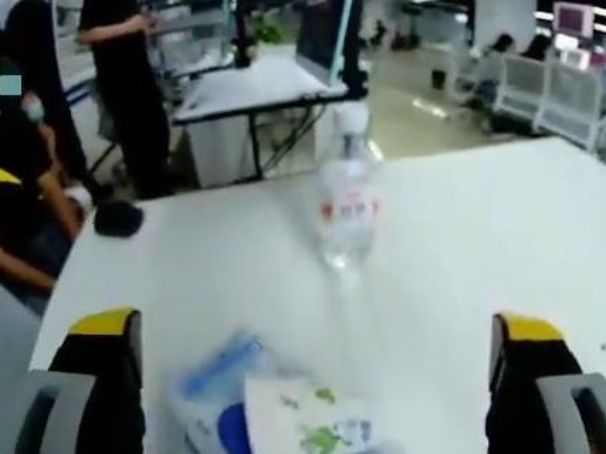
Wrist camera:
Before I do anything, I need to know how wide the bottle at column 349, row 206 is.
4.8 cm
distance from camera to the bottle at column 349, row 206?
27.8 cm
